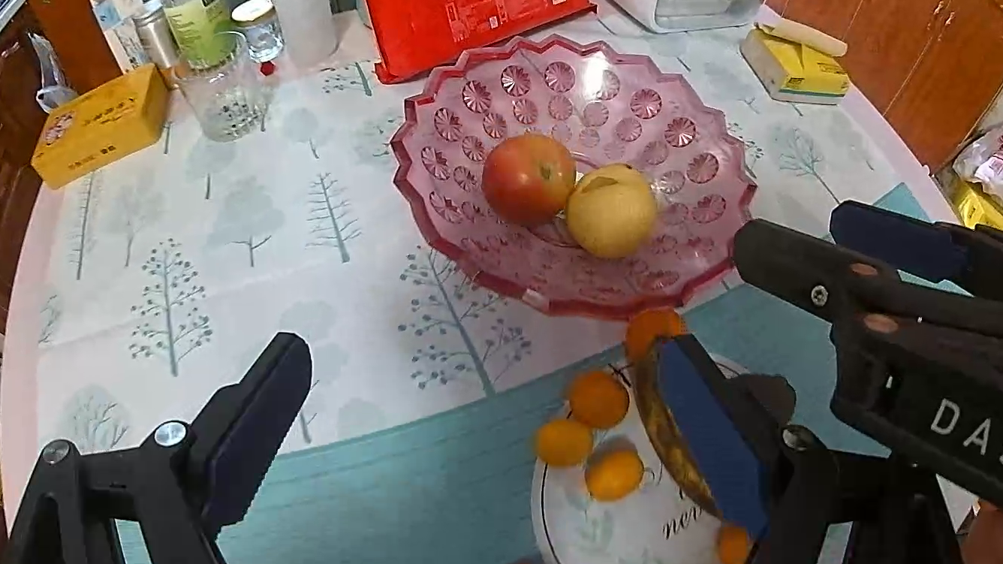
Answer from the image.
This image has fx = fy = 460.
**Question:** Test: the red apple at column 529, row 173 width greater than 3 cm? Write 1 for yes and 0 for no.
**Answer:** 1

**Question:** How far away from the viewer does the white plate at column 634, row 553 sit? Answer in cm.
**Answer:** I'd estimate 22.4 cm.

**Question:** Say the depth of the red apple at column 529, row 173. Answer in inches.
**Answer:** It's roughly 13.0 in from the lens.

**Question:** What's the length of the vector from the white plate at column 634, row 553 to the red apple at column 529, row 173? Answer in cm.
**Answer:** Around 27.4 cm, point to point.

